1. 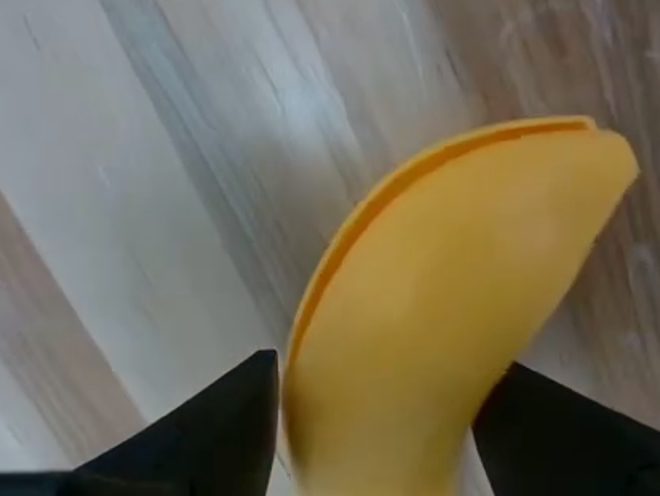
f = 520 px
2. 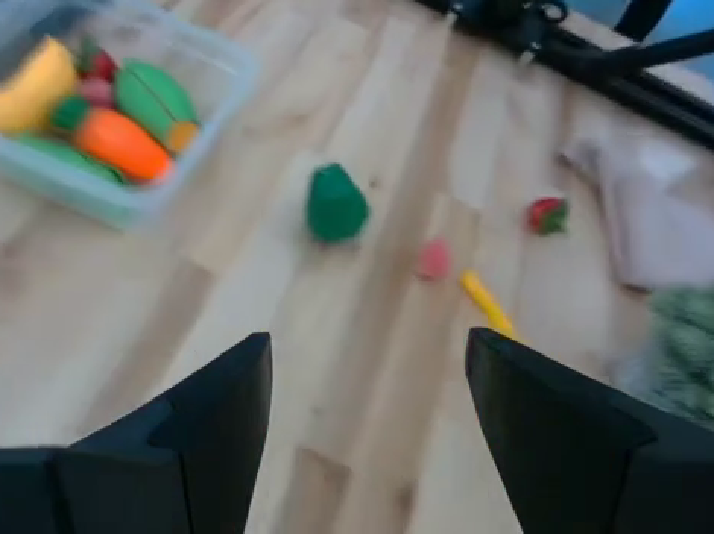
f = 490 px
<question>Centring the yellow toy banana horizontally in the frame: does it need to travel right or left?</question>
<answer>Right.</answer>
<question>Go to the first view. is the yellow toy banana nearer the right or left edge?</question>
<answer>Right.</answer>
